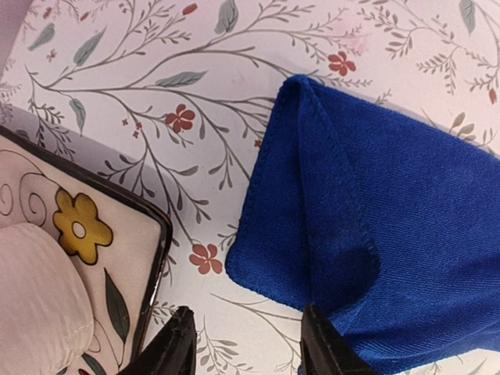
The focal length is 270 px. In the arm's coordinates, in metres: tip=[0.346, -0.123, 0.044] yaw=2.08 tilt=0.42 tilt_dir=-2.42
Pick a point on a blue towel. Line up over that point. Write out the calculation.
Blue towel: pixel (370, 222)
Going straight down, the gripper lands at: (255, 281)
Offset right in the picture ≈ 0.058 m
Offset up in the picture ≈ 0.032 m
Picture right, in the arm's axes = (cos(yaw), sin(yaw)) = (cos(2.08), sin(2.08)) = (-0.487, 0.873)
Picture up, in the arm's axes = (-sin(yaw), cos(yaw)) = (-0.873, -0.487)
Move = offset right · picture right + offset up · picture up = 0.058 · (-0.487, 0.873) + 0.032 · (-0.873, -0.487) = (-0.056, 0.035) m
Target = tip + move = (0.346, -0.123) + (-0.056, 0.035) = (0.290, -0.088) m
Length of the move = √((-0.056)² + 0.035²) = 0.066 m
Lined up before moving (within 0.02 m)? 0.066 ≥ 0.02, so no
